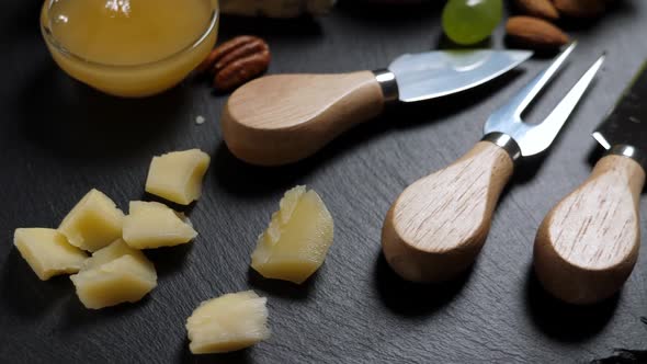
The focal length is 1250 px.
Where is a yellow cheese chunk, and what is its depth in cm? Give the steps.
Pixel: (295, 238)
Opposite edges: (274, 277), (317, 194)
Size in the image = sqrt((317 - 274)^2 + (277 - 194)^2) = 93 px
Real size ≈ 3.3 cm
Depth = focal length * real size / size in the image = 1250 * 3.3 / 93 = 44.4 cm
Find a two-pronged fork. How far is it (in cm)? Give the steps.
Pixel: (469, 189)
Opposite edges: (397, 272), (601, 57)
Size in the image = sqrt((601 - 397)^2 + (272 - 57)^2) = 296 px
Real size ≈ 10.3 cm
Depth = focal length * real size / size in the image = 1250 * 10.3 / 296 = 43.5 cm
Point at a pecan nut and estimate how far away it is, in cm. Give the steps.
Pixel: (237, 61)
Opposite edges: (199, 71), (269, 47)
Size in the image = sqrt((269 - 199)^2 + (71 - 47)^2) = 74 px
Real size ≈ 3.0 cm
Depth = focal length * real size / size in the image = 1250 * 3.0 / 74 = 50.7 cm
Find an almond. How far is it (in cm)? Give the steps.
Pixel: (535, 33)
Opposite edges: (506, 25), (567, 41)
Size in the image = sqrt((567 - 506)^2 + (41 - 25)^2) = 63 px
Real size ≈ 2.6 cm
Depth = focal length * real size / size in the image = 1250 * 2.6 / 63 = 51.6 cm
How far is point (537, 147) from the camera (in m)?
0.47
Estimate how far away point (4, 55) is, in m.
0.51
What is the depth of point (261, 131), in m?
0.46
